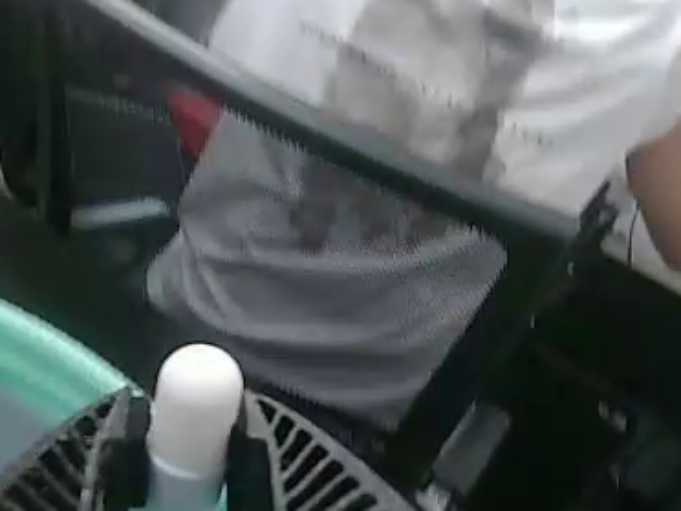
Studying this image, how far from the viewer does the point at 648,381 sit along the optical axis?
1226 millimetres

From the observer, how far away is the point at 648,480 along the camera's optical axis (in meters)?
1.26

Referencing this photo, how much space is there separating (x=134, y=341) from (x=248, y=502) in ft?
1.42

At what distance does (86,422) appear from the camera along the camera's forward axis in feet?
0.40

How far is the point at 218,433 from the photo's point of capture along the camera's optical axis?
0.411ft

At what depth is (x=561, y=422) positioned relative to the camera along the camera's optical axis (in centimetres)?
128.7

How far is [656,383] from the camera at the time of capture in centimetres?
122.4

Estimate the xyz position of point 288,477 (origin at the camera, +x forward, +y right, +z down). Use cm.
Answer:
(11.2, -0.7, 3.1)

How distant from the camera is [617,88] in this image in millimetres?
614

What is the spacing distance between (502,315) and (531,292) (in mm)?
24

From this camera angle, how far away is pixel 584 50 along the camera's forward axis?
0.61 m

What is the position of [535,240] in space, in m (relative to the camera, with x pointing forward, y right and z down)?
(0.502, 0.115, -0.008)

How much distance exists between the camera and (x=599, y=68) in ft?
2.00

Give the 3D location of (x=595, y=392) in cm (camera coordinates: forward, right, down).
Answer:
(125.8, 38.0, 20.6)
